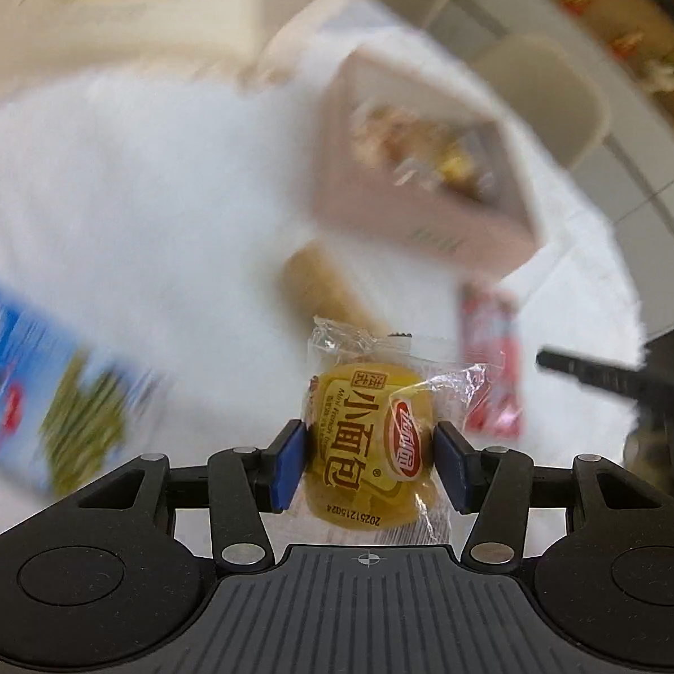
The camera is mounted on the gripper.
After setting the jaws for the yellow mini bread packet seen at (x=370, y=414) and then reaching for the pink box seen at (x=439, y=222), is the jaw gap too wide or too narrow?
Too narrow
To pass between the red packet seen at (x=486, y=309) and the yellow mini bread packet seen at (x=370, y=414) without going around either, which side of the yellow mini bread packet seen at (x=370, y=414) should the fingers skim past, left or right?
Right
Starting at the middle of the photo, does the path to the blue snack bag seen at (x=38, y=401) head away from or towards the right border?
Away from
